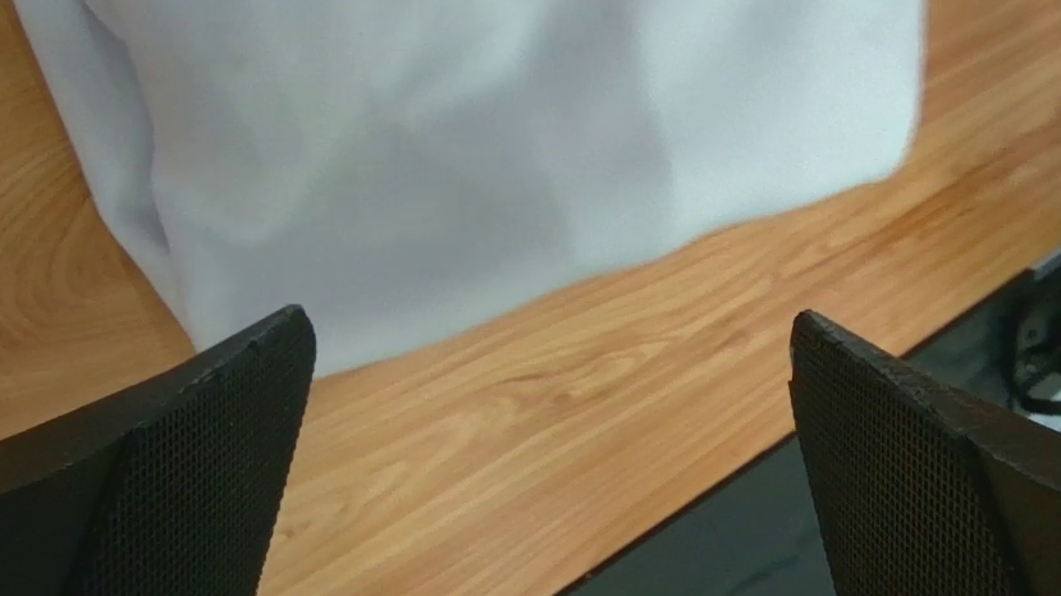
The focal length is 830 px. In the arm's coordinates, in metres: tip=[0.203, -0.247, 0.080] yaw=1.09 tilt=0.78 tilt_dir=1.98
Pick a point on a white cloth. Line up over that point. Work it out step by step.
White cloth: at (470, 9)
Where the gripper would land: (446, 259)
Error right in the picture ≈ 0.004 m
Error up in the picture ≈ 0.054 m
Picture right, in the arm's axes = (cos(yaw), sin(yaw)) = (cos(1.09), sin(1.09)) = (0.462, 0.887)
Picture up, in the arm's axes = (-sin(yaw), cos(yaw)) = (-0.887, 0.462)
Move = error right × picture right + error up × picture up = 0.004 × (0.462, 0.887) + 0.054 × (-0.887, 0.462) = (-0.046, 0.028) m
New position = tip + move = (0.203, -0.247) + (-0.046, 0.028) = (0.157, -0.219) m
Distance to move = √((-0.046)² + 0.028²) = 0.054 m
Lined up before the move (within 0.02 m)? 0.054 ≥ 0.02, so no
